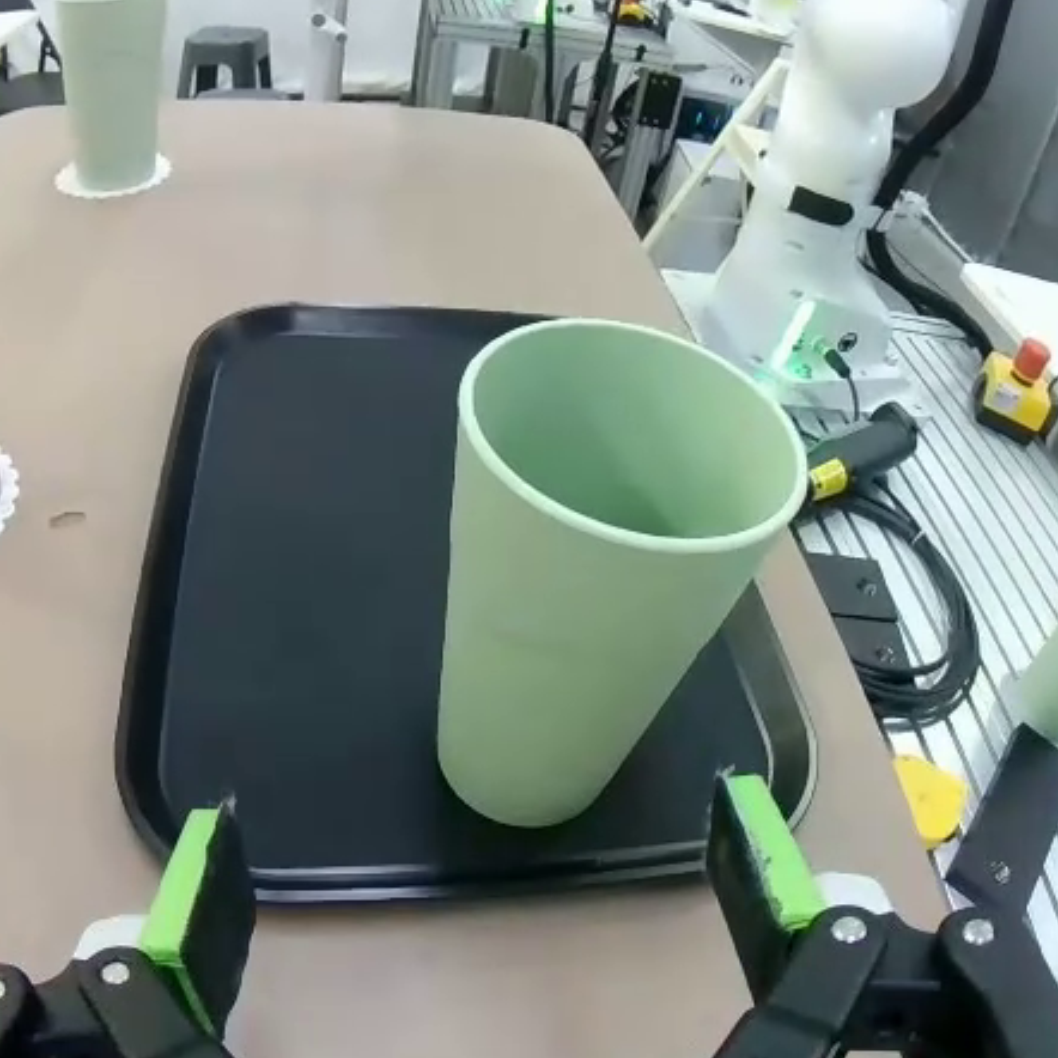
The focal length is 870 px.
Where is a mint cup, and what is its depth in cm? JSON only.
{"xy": [602, 570], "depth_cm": 19.0}
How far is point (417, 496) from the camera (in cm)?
41.7
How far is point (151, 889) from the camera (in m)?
0.27
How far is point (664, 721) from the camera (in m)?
0.34
